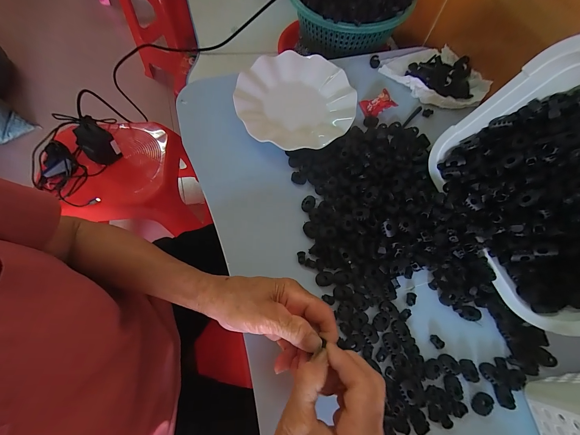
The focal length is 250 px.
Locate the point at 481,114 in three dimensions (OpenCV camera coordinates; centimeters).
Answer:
(21.9, -11.8, 29.0)

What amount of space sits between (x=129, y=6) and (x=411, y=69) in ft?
6.237

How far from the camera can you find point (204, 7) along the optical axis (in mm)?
1013

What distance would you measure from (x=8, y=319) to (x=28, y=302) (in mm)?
18

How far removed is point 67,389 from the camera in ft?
0.667

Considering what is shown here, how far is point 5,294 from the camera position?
0.596 ft

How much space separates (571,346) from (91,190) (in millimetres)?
879

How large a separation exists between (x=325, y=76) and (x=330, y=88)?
23 mm

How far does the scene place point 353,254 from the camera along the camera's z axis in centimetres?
31.8

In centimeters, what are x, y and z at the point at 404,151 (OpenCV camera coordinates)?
(16.8, -9.7, 37.3)

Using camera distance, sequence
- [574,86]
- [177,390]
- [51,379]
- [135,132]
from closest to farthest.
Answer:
1. [51,379]
2. [574,86]
3. [177,390]
4. [135,132]

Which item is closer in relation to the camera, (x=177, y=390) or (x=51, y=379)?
(x=51, y=379)

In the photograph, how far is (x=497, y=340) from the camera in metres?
0.291

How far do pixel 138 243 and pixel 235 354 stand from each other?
282 millimetres

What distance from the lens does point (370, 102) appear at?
15.63 inches

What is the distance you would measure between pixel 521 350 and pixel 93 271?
0.484m

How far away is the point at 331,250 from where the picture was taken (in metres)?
0.313

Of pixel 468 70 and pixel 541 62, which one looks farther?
pixel 468 70

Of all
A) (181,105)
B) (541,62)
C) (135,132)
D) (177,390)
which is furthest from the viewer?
(135,132)

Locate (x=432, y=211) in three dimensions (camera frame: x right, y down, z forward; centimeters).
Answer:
(17.6, -0.7, 31.2)

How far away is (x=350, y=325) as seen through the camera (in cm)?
28.8

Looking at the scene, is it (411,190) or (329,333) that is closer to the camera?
(329,333)

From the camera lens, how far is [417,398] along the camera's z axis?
25.5 centimetres
